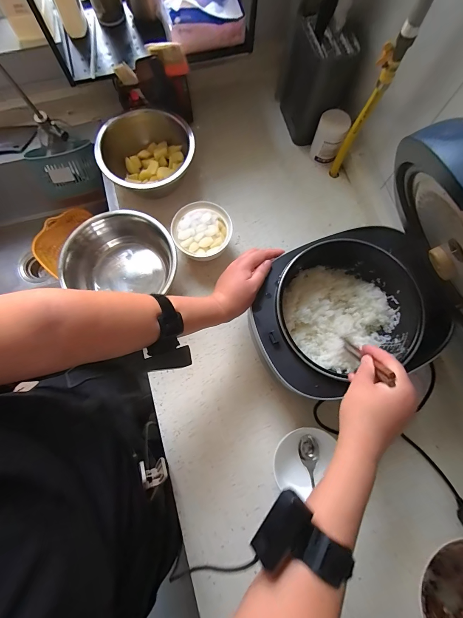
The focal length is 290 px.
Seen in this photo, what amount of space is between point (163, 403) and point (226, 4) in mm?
820

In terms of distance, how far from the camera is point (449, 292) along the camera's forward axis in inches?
18.47

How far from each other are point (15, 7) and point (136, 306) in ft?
2.281

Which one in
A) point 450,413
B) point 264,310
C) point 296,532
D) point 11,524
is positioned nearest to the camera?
point 11,524

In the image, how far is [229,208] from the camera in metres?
0.720

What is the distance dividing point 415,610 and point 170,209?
912 millimetres

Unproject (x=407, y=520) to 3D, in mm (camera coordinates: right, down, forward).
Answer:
(332, 398, 554)

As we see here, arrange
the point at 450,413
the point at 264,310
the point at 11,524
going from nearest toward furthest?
the point at 11,524 < the point at 264,310 < the point at 450,413

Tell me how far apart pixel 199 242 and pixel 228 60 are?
51.3 centimetres

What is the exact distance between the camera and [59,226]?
0.862m

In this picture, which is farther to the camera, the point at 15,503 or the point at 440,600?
the point at 440,600

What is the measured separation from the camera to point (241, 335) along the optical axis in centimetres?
63.9

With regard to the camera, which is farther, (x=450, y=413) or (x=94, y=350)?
(x=450, y=413)

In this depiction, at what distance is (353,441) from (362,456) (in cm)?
1.7

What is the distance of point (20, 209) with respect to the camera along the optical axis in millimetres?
875

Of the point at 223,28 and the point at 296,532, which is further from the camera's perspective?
the point at 223,28

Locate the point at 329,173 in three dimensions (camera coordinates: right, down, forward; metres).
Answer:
(0.248, -0.343, 0.746)

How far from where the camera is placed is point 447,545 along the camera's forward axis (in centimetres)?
53.2

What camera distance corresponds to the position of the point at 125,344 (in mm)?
359

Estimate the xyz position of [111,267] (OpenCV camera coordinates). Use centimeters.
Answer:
(-27.8, -9.7, 68.3)

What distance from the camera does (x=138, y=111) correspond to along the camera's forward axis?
0.675m

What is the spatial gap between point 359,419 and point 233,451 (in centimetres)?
32.5

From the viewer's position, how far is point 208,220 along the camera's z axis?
2.115 feet
